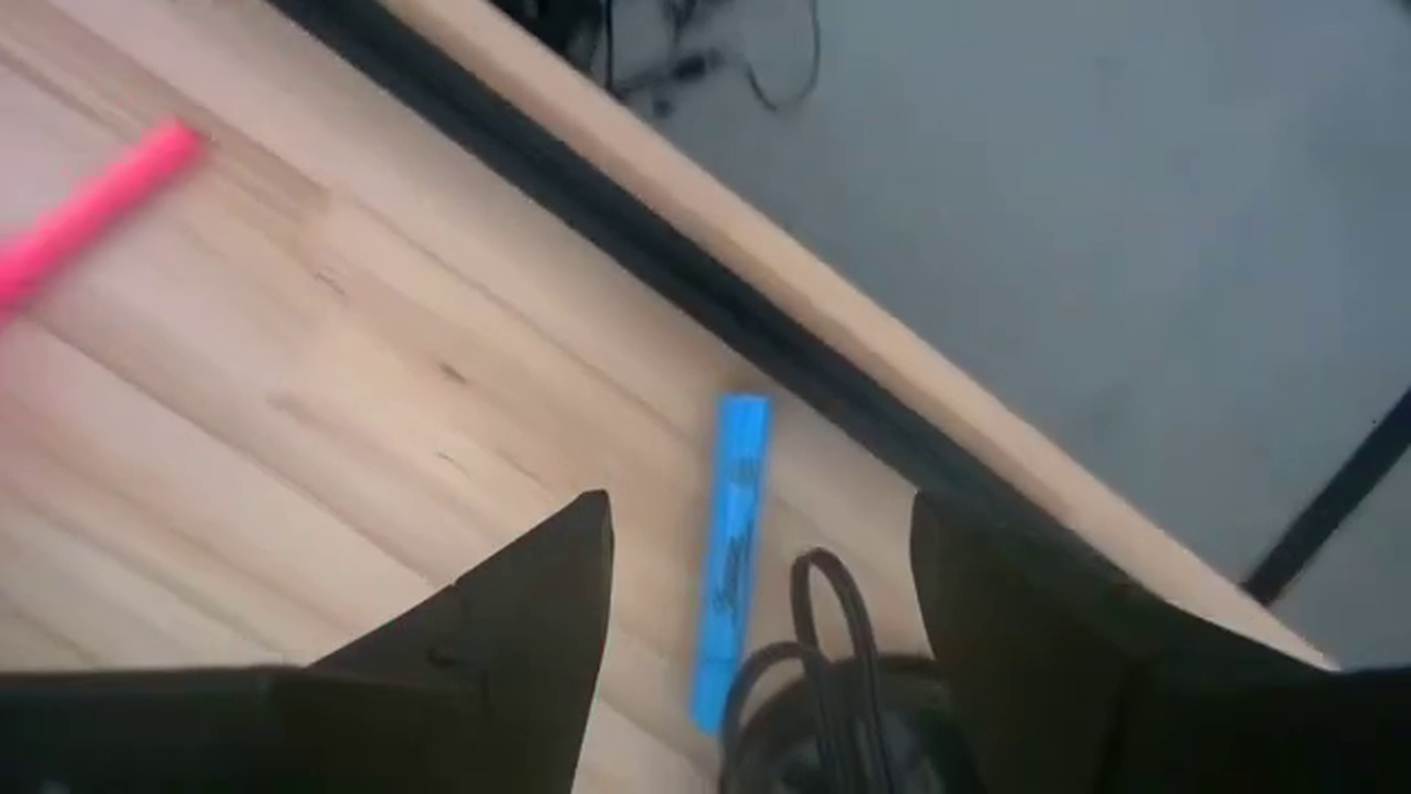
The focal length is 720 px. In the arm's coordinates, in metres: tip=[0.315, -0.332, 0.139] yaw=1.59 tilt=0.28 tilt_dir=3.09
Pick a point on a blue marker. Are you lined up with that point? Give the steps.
Blue marker: pixel (741, 433)
Where the gripper would land: (723, 424)
Error right in the image ≈ 0.006 m
Error up in the image ≈ -0.003 m
Image right, in the arm's axes = (cos(yaw), sin(yaw)) = (cos(1.59), sin(1.59)) = (-0.019, 1.000)
Image up, in the arm's axes = (-sin(yaw), cos(yaw)) = (-1.000, -0.019)
Move = error right * image right + error up * image up = 0.006 * (-0.019, 1.000) + (-0.003) * (-1.000, -0.019) = (0.003, 0.006) m
Goal = tip + move = (0.315, -0.332) + (0.003, 0.006) = (0.318, -0.326) m
Length of the move = sqrt(0.003^2 + 0.006^2) = 0.007 m
Lined up (within 0.02 m)? 0.007 < 0.02, so yes
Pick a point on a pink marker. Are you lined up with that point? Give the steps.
Pink marker: pixel (164, 153)
Where the gripper would land: (723, 424)
Error right in the image ≈ -0.182 m
Error up in the image ≈ 0.090 m
Image right, in the arm's axes = (cos(yaw), sin(yaw)) = (cos(1.59), sin(1.59)) = (-0.019, 1.000)
Image up, in the arm's axes = (-sin(yaw), cos(yaw)) = (-1.000, -0.019)
Move = error right * image right + error up * image up = -0.182 * (-0.019, 1.000) + 0.090 * (-1.000, -0.019) = (-0.087, -0.184) m
Goal = tip + move = (0.315, -0.332) + (-0.087, -0.184) = (0.228, -0.516) m
Length of the move = sqrt((-0.087)^2 + (-0.184)^2) = 0.204 m
Lined up (within 0.02 m)? 0.204 >= 0.02, so no
